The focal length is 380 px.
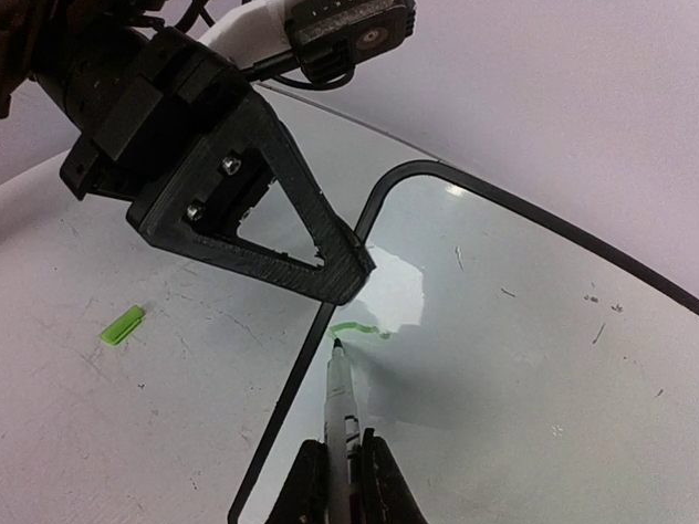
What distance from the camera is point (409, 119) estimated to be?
594 millimetres

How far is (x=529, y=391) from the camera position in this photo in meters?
0.119

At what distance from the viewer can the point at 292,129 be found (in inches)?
22.12

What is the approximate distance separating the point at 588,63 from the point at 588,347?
18.01 inches

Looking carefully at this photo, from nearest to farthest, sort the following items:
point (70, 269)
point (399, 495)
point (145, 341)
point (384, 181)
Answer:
point (399, 495), point (384, 181), point (145, 341), point (70, 269)

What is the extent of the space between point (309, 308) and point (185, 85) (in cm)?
24.2

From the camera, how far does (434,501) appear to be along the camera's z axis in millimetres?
131

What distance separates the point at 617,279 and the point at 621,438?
0.206 ft

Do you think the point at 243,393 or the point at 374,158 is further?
the point at 374,158

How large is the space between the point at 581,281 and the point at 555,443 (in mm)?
62

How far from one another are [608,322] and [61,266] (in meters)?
0.426

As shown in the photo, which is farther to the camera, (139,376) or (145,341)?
(145,341)

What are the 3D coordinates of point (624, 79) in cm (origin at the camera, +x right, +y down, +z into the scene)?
(35.4, -23.5, 36.3)

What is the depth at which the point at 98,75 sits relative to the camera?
0.117 meters

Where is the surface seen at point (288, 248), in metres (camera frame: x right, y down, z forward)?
(-0.060, -0.014, 0.372)

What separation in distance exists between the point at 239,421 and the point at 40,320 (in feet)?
0.686

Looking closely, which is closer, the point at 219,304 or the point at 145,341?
the point at 145,341

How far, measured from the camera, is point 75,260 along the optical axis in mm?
316

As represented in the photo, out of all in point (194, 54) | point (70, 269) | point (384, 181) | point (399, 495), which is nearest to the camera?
point (399, 495)

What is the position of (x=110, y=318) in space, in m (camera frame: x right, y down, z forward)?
(-0.204, 0.048, 0.279)

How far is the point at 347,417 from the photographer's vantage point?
0.098 meters

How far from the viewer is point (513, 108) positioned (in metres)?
0.483

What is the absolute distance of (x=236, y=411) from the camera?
0.247 meters
